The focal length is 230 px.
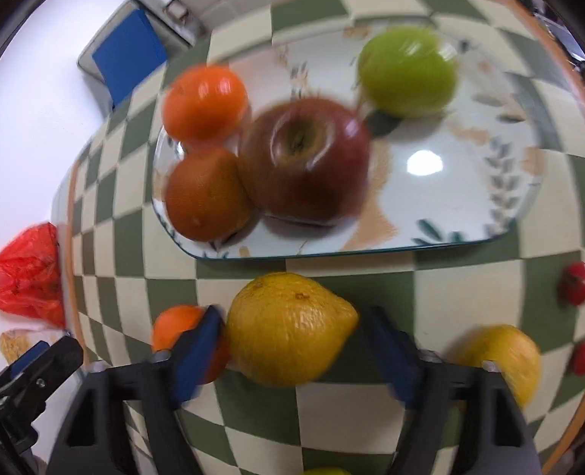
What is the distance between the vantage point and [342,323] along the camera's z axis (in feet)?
0.331

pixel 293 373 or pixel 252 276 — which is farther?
pixel 252 276

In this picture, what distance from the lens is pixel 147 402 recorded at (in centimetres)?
4.7

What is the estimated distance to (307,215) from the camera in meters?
0.092

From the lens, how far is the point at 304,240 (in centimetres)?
12.0

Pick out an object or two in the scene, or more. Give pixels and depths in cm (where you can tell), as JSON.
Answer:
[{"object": "lemon", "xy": [290, 327], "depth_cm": 9.1}, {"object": "yellow citrus", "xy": [504, 356]}]

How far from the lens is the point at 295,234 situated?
123mm

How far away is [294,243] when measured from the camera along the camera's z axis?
0.399 ft

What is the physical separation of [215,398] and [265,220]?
16.9 cm

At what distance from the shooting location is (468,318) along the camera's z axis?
104 millimetres

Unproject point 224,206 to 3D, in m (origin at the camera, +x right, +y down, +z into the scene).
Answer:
(-0.032, -0.015, 0.108)

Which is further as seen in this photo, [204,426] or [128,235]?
[128,235]

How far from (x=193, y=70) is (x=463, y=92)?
7.06 inches

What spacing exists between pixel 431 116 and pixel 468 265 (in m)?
0.091

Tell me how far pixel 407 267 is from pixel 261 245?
0.084 meters

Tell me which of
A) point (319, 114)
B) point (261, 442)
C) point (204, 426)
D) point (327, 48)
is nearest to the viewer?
point (319, 114)

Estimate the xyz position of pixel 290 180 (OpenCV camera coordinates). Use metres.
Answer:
(-0.001, -0.020, 0.081)

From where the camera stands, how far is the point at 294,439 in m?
0.139
